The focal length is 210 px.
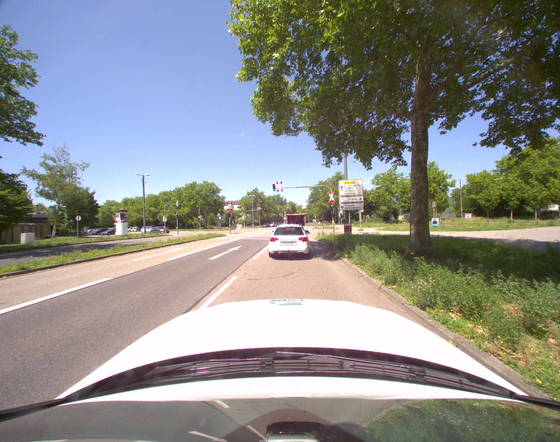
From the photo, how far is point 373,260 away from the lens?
17.7ft

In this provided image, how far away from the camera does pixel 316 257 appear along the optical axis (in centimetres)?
888

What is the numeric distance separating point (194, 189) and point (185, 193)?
6.64 meters

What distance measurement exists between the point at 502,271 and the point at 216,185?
241 feet

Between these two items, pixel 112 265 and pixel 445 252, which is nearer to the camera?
pixel 445 252

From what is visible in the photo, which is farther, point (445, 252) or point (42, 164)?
point (42, 164)

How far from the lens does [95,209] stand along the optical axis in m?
36.6

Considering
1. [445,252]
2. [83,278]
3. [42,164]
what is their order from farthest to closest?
[42,164] → [445,252] → [83,278]

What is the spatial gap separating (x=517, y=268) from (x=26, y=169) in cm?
4706

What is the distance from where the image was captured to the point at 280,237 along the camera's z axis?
818 cm

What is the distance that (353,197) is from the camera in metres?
17.8

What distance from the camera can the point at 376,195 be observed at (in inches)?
2008

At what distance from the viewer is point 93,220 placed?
117 ft

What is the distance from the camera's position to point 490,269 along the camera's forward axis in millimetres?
4693

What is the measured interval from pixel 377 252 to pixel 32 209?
3448 centimetres

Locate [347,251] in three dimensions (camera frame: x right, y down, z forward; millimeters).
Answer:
(2473, 1234, 8210)

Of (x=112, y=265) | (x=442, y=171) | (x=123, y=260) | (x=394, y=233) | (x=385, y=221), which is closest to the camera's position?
(x=112, y=265)

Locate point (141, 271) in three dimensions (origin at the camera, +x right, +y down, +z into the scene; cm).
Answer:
(-466, 166, 684)

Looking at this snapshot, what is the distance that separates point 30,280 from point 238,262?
582cm

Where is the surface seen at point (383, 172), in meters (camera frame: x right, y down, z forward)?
(24.79, -11.62, 52.20)

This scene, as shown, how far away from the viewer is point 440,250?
7.11 metres

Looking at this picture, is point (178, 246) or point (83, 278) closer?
point (83, 278)

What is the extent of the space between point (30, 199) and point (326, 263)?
112ft
